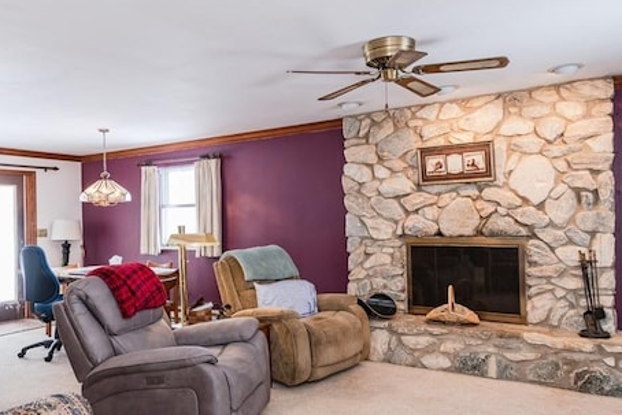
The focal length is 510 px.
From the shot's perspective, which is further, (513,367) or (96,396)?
(513,367)

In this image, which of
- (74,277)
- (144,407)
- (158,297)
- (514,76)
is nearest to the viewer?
(144,407)

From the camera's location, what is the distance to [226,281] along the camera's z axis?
4.30m

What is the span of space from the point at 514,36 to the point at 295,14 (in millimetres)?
1339

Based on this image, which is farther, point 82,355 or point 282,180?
point 282,180

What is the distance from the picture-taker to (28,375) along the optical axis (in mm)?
4150

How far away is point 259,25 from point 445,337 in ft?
9.57

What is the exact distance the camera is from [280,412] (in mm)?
3295

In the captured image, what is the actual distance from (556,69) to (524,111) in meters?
0.63

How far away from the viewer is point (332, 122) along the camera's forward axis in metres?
5.35

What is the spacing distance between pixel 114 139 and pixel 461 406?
4.76 m

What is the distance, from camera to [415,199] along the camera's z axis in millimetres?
4828

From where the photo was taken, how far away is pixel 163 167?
6.68 m

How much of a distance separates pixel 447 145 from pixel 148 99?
2637 mm

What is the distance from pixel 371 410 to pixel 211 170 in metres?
3.70

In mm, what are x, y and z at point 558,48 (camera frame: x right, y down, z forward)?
(1542, -991, 3311)

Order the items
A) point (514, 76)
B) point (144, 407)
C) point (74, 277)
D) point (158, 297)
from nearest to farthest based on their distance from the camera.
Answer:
1. point (144, 407)
2. point (158, 297)
3. point (514, 76)
4. point (74, 277)

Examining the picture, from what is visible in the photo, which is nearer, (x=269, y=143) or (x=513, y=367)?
(x=513, y=367)

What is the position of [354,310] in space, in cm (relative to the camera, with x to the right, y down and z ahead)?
(38, 91, 445)

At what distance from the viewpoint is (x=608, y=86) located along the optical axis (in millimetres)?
4008

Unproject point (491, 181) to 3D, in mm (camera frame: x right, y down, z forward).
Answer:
(1547, -220, 4476)

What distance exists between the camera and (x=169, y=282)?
17.7ft

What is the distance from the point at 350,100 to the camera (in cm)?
450
